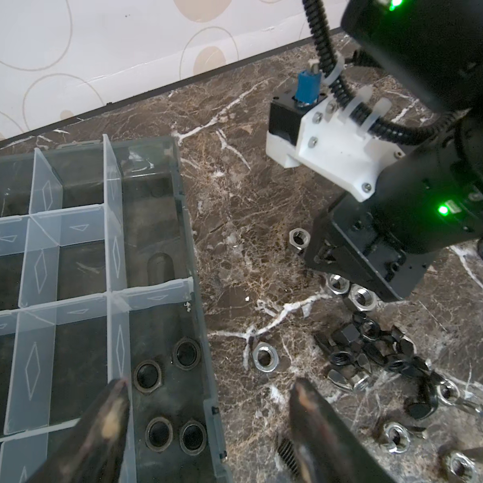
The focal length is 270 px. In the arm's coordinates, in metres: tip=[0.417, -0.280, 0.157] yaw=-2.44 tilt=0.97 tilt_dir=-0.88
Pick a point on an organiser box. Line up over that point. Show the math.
Organiser box: pixel (203, 334)
Spot straight below the gripper: (206, 395)
Offset right in the picture ≈ -0.002 m
Offset up in the picture ≈ 0.037 m
Picture right, in the arm's axes = (cos(yaw), sin(yaw)) = (cos(-2.44), sin(-2.44)) = (-0.764, -0.645)
Picture up, in the arm's axes = (-sin(yaw), cos(yaw)) = (0.645, -0.764)
Move = offset right * picture right + offset up * picture up = -0.002 * (-0.764, -0.645) + 0.037 * (0.645, -0.764) = (0.025, -0.027) m
Goal = tip + move = (0.417, -0.280) + (0.025, -0.027) = (0.442, -0.307) m
Length of the move = sqrt(0.025^2 + (-0.027)^2) = 0.037 m
Lined up before the move (within 0.02 m)? 0.037 >= 0.02, so no
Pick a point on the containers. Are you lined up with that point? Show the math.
Containers: pixel (40, 267)
Spot straight below the gripper: (206, 395)
Offset right in the picture ≈ -0.138 m
Offset up in the picture ≈ 0.089 m
Picture right, in the arm's axes = (cos(yaw), sin(yaw)) = (cos(-2.44), sin(-2.44)) = (-0.764, -0.645)
Picture up, in the arm's axes = (-sin(yaw), cos(yaw)) = (0.645, -0.764)
Move = offset right * picture right + offset up * picture up = -0.138 * (-0.764, -0.645) + 0.089 * (0.645, -0.764) = (0.163, 0.021) m
Goal = tip + move = (0.417, -0.280) + (0.163, 0.021) = (0.580, -0.259) m
Length of the move = sqrt(0.163^2 + 0.021^2) = 0.164 m
Lined up (within 0.02 m)? 0.164 >= 0.02, so no
